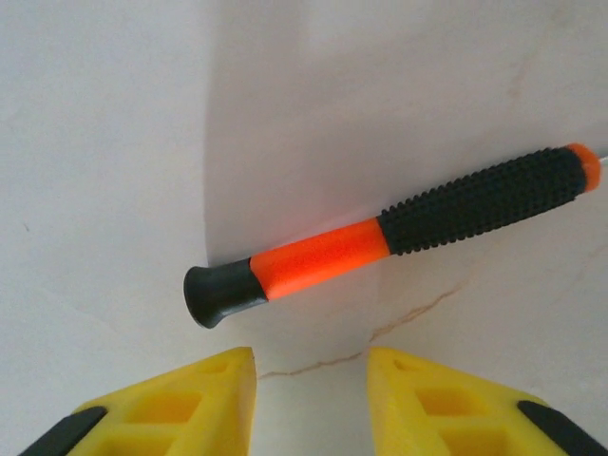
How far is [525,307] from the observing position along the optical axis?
0.298ft

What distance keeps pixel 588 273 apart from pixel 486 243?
0.024m

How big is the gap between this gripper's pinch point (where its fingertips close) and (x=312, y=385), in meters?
0.012

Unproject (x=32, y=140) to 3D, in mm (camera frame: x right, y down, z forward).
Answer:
(-74, -24, 101)

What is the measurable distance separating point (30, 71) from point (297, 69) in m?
0.072

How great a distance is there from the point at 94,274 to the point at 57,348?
2.8 cm

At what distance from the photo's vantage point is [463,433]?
5.8 centimetres

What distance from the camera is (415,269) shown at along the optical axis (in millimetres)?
93

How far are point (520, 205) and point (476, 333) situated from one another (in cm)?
3.4

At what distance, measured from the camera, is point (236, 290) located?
0.089m

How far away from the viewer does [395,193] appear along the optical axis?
90 millimetres

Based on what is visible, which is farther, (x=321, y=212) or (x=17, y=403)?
(x=17, y=403)

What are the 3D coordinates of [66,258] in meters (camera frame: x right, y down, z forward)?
(-0.068, 0.009, 0.106)

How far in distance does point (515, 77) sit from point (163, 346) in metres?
0.113

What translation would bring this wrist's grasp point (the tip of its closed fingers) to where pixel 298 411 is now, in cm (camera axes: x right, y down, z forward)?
(-0.3, 1.7, 1.0)

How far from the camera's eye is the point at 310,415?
0.339 feet

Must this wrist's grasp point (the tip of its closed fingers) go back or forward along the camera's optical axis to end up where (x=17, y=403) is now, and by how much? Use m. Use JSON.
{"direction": "forward", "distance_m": 0.023}

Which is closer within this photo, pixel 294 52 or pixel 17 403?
pixel 294 52

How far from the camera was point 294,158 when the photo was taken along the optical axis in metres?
0.092

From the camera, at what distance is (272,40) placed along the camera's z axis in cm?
8.8

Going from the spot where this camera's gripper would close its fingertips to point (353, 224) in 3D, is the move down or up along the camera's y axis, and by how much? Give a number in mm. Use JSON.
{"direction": "up", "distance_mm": 36}

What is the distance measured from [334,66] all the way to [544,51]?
0.151 ft

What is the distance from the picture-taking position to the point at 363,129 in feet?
0.292

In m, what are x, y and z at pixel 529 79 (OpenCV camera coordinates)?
(0.050, -0.033, 0.082)
